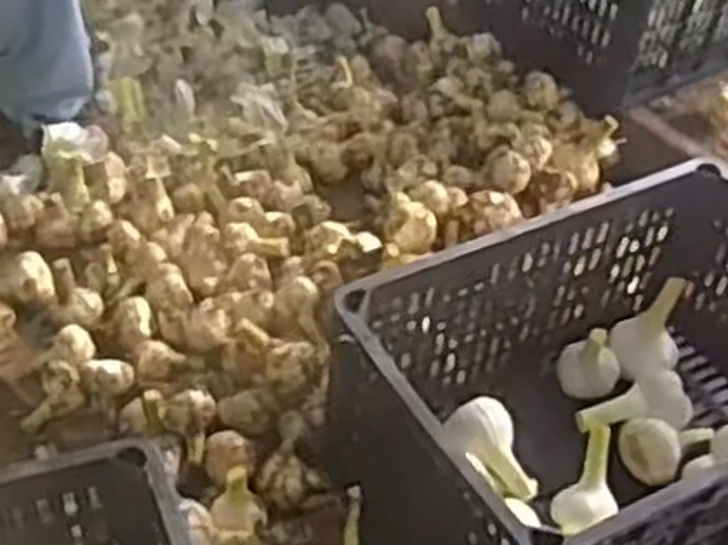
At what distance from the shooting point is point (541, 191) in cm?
128.3

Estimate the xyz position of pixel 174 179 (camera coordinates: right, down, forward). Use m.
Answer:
(-0.235, -0.115, 1.357)

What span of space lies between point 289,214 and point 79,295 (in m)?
0.261

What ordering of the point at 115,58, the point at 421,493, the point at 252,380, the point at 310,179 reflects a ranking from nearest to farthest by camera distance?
the point at 421,493, the point at 252,380, the point at 310,179, the point at 115,58

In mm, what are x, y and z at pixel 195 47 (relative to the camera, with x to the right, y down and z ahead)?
(-242, -324, 1573)

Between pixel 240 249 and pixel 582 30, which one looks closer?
pixel 240 249

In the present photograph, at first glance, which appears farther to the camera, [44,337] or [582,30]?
[582,30]

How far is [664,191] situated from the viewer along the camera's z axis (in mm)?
1113

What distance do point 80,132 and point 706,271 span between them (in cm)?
78.7

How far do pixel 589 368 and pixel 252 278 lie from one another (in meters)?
0.375

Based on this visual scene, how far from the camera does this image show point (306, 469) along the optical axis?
1.044 metres

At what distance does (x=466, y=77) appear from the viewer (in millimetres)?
1448

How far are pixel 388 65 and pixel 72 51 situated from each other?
45.7cm

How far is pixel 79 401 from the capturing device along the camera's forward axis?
3.581 feet

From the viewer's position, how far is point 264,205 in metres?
1.324

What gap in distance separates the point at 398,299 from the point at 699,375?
1.283ft

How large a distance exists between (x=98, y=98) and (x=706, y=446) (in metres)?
0.911

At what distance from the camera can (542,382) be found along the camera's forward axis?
111.9cm

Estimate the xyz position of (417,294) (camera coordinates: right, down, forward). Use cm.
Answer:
(5.0, 2.0, 100.1)

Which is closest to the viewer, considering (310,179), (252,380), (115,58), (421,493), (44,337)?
(421,493)

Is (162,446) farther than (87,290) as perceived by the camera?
No

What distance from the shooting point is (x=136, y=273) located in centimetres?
123.1

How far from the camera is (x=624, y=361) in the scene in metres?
1.110
